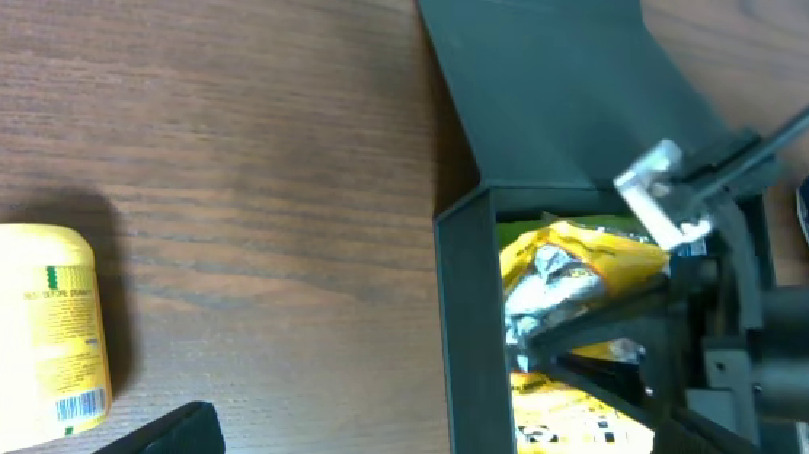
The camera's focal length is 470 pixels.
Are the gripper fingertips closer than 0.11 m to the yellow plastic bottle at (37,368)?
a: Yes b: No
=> b
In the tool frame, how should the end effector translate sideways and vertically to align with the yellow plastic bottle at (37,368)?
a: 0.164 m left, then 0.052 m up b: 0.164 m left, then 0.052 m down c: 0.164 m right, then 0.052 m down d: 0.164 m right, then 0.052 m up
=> b
